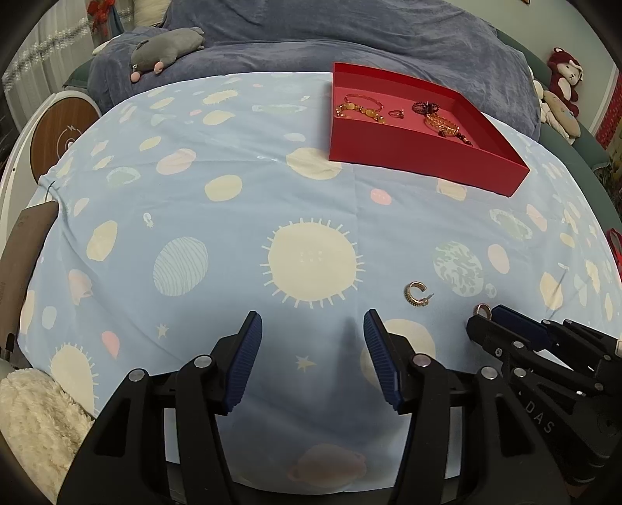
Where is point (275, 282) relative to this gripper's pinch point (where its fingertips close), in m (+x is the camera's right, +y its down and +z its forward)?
(-0.023, -0.015, 0.021)

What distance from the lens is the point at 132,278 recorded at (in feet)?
0.474

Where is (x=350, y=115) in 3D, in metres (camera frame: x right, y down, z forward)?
(0.051, -0.183, 0.280)

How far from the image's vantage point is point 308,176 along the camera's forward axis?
0.207 metres

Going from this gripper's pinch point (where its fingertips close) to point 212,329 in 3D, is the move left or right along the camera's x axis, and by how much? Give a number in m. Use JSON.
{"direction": "left", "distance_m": 0.060}

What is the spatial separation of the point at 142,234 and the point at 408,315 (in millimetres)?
215

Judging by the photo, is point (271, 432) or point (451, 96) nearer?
point (271, 432)

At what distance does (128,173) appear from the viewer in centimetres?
20.8

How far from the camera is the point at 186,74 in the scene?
64.9 cm

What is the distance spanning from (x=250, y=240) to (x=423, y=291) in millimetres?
128

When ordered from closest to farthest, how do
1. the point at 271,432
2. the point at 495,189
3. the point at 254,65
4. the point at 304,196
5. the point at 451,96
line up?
the point at 271,432
the point at 304,196
the point at 495,189
the point at 451,96
the point at 254,65

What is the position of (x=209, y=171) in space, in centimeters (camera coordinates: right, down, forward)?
(-9.9, -7.9, 20.7)

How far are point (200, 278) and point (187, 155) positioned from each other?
0.502 feet

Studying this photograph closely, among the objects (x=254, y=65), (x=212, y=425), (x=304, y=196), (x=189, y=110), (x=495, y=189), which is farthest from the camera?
(x=254, y=65)

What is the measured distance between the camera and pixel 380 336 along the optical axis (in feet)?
0.312

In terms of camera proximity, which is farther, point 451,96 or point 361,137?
point 451,96

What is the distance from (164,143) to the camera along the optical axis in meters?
0.237

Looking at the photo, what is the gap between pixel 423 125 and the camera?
0.953ft

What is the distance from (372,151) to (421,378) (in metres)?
0.196

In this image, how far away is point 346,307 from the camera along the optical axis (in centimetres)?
14.6

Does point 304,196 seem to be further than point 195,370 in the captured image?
Yes

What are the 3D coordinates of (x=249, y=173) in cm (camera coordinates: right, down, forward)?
(-5.6, -7.2, 20.6)

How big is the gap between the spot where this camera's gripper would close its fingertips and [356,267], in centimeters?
5.0

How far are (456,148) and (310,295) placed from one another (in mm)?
192

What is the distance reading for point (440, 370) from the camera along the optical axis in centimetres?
6.8

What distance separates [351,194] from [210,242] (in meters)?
0.121

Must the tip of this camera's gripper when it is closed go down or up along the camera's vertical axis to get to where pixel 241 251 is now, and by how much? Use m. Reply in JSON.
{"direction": "up", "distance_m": 0.035}
